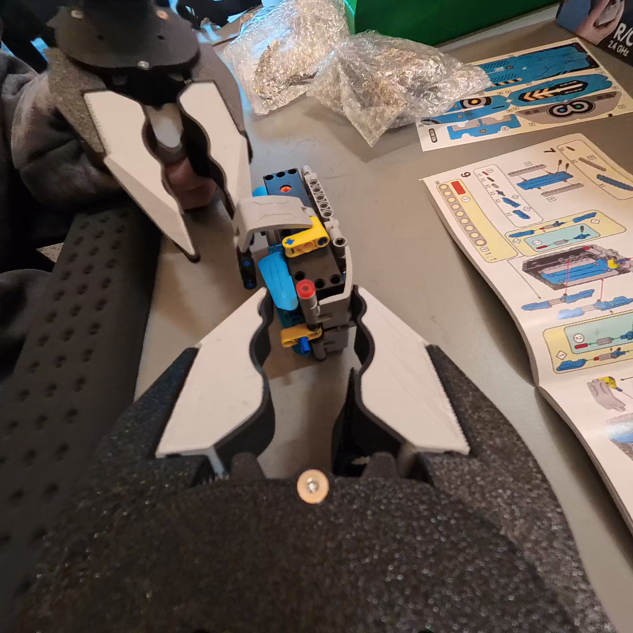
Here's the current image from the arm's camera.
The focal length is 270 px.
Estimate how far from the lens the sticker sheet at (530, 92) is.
Approximately 25.1 cm.
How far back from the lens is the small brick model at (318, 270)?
The depth is 12.9 cm.
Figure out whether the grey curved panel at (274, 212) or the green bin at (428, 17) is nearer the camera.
Looks like the grey curved panel.
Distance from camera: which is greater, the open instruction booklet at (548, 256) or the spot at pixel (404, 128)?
The spot at pixel (404, 128) is farther.
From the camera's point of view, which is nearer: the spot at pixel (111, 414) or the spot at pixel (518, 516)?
The spot at pixel (518, 516).
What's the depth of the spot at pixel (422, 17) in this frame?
About 29.3 cm from the camera.
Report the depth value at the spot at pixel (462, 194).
21.3 cm from the camera.
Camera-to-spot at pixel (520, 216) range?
The depth is 19.1 cm.
